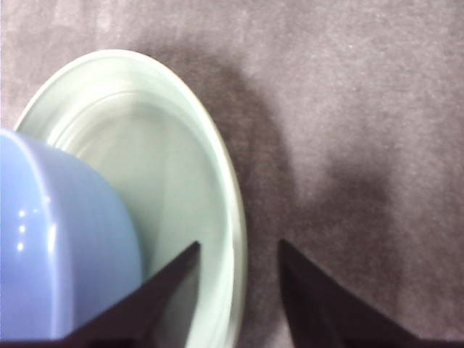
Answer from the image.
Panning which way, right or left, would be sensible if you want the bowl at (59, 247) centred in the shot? left
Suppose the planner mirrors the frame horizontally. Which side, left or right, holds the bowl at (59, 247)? right
